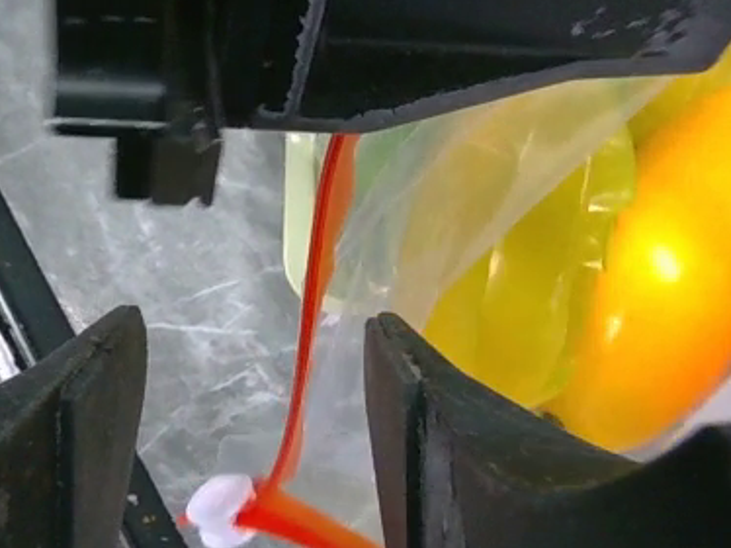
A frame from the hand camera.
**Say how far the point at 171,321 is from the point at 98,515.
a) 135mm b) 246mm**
b) 246mm

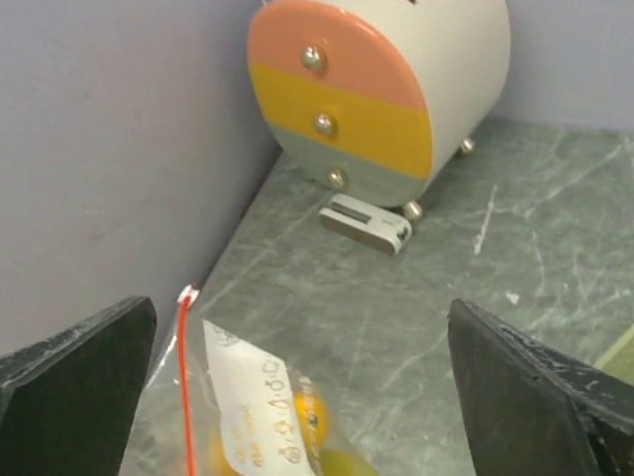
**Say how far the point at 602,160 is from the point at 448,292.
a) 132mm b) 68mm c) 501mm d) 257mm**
d) 257mm

